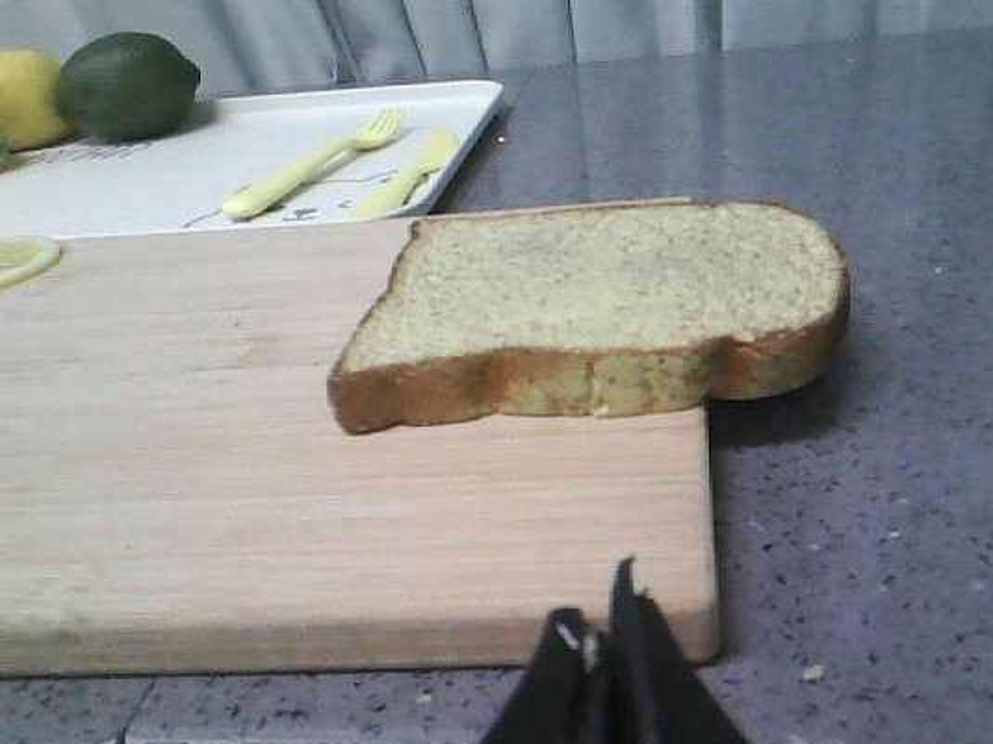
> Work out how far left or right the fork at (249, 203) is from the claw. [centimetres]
17.3 left
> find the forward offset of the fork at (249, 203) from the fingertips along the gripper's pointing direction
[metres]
0.365
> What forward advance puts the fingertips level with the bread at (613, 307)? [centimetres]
16.3
